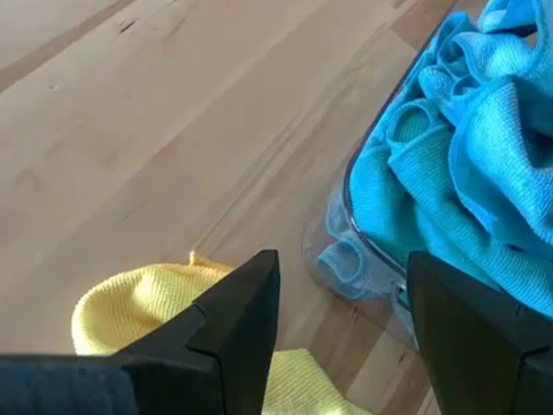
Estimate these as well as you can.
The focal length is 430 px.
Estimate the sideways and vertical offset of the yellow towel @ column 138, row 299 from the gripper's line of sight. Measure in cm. 10.0 left / 7.0 down
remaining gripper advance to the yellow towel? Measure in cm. 9.4
